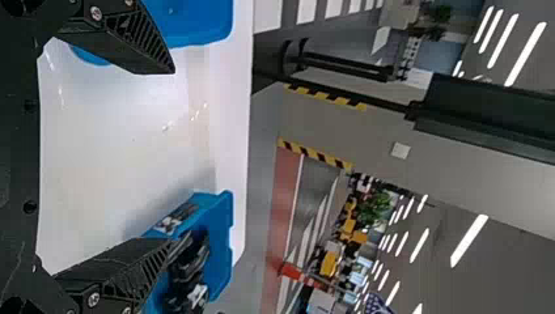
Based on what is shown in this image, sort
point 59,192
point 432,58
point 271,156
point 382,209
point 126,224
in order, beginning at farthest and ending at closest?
point 432,58, point 382,209, point 271,156, point 126,224, point 59,192

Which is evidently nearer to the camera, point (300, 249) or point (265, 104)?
point (265, 104)

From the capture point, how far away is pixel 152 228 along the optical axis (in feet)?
1.68

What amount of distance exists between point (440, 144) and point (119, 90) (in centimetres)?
238.5

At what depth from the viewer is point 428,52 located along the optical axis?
11647 mm

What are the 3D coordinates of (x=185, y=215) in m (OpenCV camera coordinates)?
(-0.174, 0.112, 0.532)

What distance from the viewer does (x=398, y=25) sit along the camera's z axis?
6053 mm

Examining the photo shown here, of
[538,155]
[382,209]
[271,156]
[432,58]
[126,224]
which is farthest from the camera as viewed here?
[432,58]

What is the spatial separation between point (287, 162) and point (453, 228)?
11.985ft

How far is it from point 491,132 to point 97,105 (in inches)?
65.11

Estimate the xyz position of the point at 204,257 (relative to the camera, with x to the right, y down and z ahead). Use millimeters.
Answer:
(-169, 235, 656)

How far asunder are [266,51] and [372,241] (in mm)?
8868

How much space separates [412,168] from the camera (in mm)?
2429

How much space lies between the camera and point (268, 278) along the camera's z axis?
4.41 metres

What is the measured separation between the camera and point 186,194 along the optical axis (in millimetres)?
587

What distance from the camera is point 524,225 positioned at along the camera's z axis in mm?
2200

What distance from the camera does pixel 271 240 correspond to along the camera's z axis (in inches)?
153.61

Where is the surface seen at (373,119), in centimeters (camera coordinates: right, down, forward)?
(81.3, -30.8, 240.0)

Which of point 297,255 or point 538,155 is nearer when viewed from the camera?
point 538,155

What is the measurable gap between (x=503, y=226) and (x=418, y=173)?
6.759 feet

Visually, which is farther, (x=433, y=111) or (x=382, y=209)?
(x=382, y=209)

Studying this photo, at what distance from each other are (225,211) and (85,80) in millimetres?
381

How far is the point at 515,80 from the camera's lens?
16.242 ft
